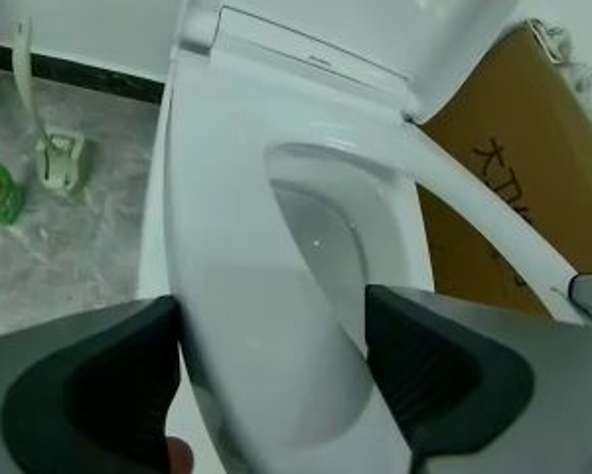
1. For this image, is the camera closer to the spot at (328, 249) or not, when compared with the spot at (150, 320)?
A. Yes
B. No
B
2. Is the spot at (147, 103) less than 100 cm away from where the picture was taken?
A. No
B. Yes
B
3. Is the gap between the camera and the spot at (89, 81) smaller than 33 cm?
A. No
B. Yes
A
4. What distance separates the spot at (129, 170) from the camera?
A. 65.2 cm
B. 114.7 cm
A
